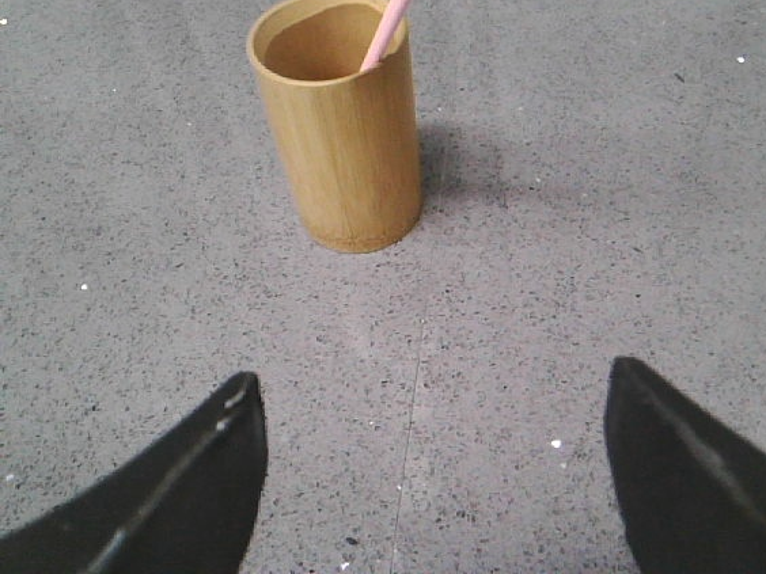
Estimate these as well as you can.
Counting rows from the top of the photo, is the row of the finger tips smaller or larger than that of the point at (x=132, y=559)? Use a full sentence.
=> The row number is smaller for the finger tips.
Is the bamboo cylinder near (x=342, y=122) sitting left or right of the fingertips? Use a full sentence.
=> Horizontally, the bamboo cylinder near (x=342, y=122) is offset from the gripper to the left.
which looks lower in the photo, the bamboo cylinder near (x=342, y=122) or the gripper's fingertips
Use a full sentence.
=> In the photo, the gripper's fingertips appear lower than the bamboo cylinder near (x=342, y=122).
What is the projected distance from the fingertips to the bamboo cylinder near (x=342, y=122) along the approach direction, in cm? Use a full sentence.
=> In the pointing direction, the distance still to close between the jaws and the bamboo cylinder near (x=342, y=122) is 22.3 centimeters.
